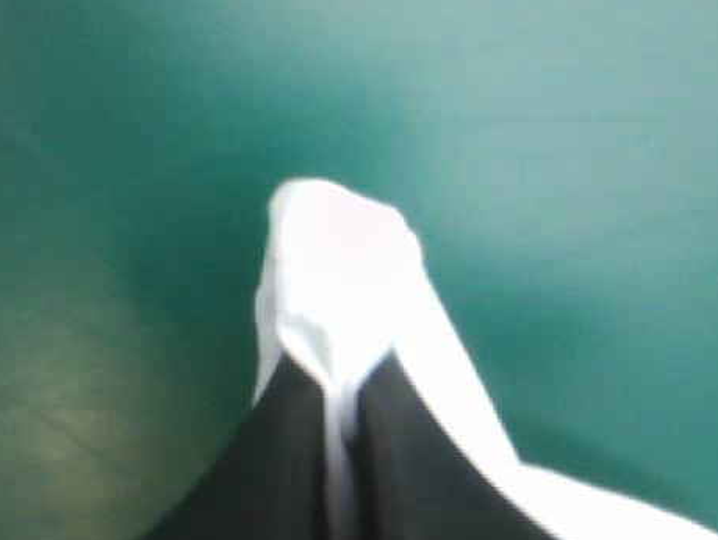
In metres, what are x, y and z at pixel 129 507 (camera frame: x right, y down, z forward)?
(-0.051, 0.052, 0.175)

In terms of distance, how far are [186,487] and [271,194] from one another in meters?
0.067

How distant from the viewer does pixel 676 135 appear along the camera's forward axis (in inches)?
6.55

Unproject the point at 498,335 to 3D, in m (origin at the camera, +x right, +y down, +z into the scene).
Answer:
(0.030, 0.014, 0.172)

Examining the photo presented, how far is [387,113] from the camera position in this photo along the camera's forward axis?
0.535 feet

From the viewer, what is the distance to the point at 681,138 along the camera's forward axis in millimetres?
167

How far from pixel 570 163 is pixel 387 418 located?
0.308 ft

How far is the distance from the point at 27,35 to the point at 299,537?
0.127m

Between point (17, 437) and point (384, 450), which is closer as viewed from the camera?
point (384, 450)

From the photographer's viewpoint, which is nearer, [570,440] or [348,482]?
[348,482]

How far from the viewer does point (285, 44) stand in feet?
0.520

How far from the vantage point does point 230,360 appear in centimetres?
17.0

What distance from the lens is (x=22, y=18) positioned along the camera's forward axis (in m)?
0.155

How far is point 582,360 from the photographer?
0.173 metres

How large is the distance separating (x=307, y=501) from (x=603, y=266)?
0.111m

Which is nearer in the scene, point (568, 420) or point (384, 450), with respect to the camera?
point (384, 450)

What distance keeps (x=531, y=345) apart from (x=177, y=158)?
8.7 centimetres

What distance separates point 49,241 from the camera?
6.47 inches

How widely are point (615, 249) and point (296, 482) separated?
11.2cm

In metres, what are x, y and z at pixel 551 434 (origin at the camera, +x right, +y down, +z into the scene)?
(0.042, 0.035, 0.175)

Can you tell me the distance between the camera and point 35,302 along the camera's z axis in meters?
0.166
